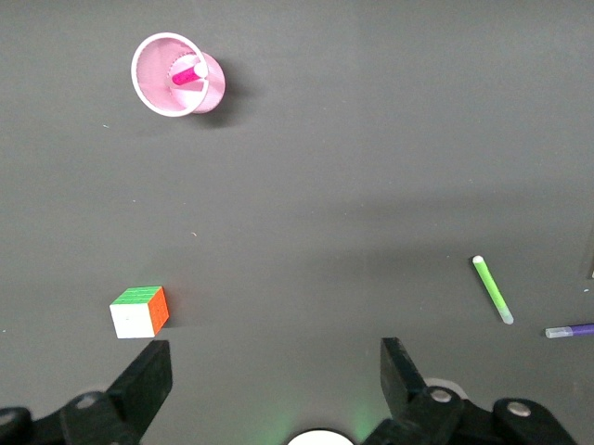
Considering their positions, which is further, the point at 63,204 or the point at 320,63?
the point at 63,204

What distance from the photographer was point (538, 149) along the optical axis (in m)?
0.51

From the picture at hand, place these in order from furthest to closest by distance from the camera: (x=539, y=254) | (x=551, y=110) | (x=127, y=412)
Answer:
(x=539, y=254) → (x=551, y=110) → (x=127, y=412)

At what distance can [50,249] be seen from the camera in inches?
23.33

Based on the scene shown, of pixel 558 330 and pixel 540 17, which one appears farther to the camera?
pixel 558 330

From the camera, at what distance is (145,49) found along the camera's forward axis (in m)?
0.41

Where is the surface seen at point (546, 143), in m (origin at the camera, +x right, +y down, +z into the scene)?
(0.349, -0.118, 0.504)

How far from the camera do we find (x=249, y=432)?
2.254 feet

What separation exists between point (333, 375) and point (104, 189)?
495 millimetres

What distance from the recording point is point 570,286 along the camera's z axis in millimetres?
566

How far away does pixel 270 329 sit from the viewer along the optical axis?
61.8 centimetres

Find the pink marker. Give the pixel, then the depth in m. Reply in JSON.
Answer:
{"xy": [187, 73], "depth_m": 0.436}

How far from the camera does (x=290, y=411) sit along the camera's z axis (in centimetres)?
66.7

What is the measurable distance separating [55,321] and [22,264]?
113mm

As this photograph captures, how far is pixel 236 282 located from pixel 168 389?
445mm

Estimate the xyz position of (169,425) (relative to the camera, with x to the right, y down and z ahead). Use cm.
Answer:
(-25.3, 38.5, 69.1)

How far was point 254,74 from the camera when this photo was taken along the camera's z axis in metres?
0.50

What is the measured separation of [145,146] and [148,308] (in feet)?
0.81
